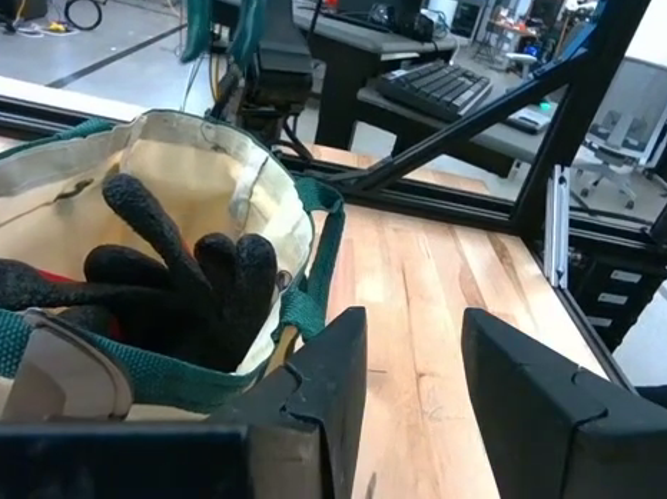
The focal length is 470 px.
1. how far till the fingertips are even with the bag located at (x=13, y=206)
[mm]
Close to 74 mm.
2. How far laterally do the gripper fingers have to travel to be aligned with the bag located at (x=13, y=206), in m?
0.149 m left, roughly.
